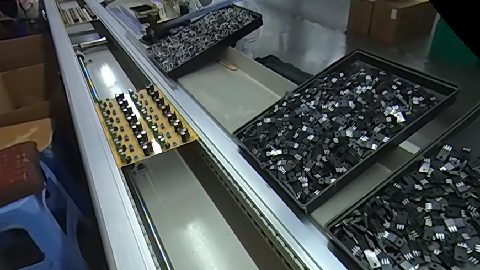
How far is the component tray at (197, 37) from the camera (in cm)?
85.1
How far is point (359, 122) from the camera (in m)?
0.479
